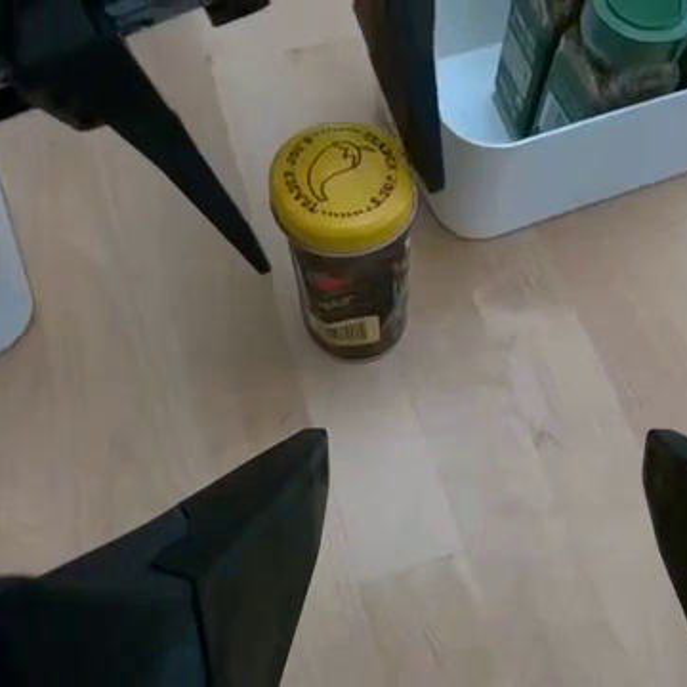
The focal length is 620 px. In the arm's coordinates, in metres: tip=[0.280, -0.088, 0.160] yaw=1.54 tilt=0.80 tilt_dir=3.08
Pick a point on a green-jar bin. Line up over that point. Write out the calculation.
Green-jar bin: at (617, 161)
Spot straight below the gripper: (444, 559)
Error right in the picture ≈ 0.083 m
Error up in the picture ≈ 0.179 m
Picture right, in the arm's axes = (cos(yaw), sin(yaw)) = (cos(1.54), sin(1.54)) = (0.031, 1.000)
Picture up, in the arm's axes = (-sin(yaw), cos(yaw)) = (-1.000, 0.031)
Move = error right * picture right + error up * picture up = 0.083 * (0.031, 1.000) + 0.179 * (-1.000, 0.031) = (-0.176, 0.089) m
Target = tip + move = (0.280, -0.088) + (-0.176, 0.089) = (0.104, 0.001) m
Distance to move = sqrt((-0.176)^2 + 0.089^2) = 0.197 m
Lined up to begin with (within 0.02 m)? 0.197 >= 0.02, so no
